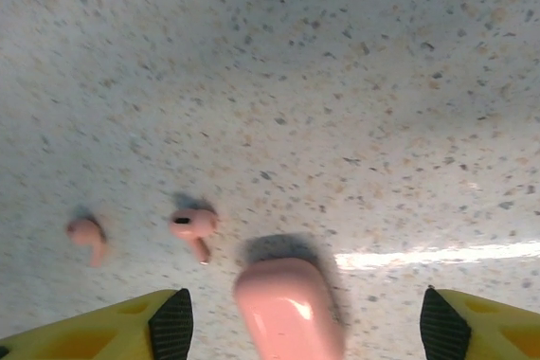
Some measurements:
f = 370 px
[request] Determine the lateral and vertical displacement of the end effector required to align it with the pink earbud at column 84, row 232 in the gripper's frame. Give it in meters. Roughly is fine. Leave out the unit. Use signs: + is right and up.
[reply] [-0.12, -0.05]
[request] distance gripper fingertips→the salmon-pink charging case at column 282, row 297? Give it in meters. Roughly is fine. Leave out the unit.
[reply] 0.07
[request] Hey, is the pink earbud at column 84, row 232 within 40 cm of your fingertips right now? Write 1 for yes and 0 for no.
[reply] 1
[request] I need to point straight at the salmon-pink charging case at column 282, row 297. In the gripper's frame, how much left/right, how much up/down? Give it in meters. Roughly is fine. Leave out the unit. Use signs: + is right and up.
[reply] [-0.01, -0.05]
